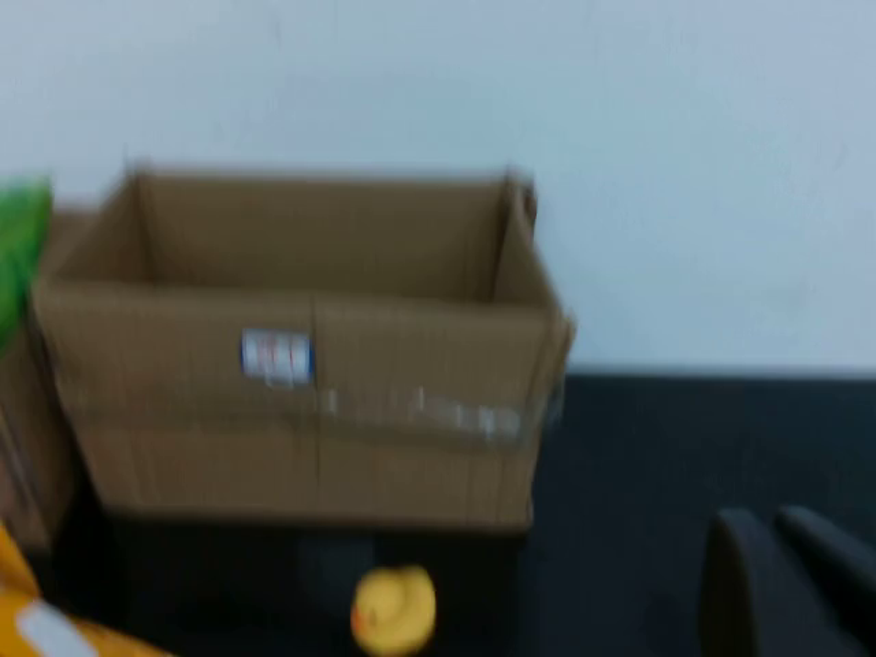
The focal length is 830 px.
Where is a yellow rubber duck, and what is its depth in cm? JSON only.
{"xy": [393, 605], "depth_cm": 45.4}
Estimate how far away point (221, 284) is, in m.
0.63
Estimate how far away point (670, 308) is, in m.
0.69
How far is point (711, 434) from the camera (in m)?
0.65
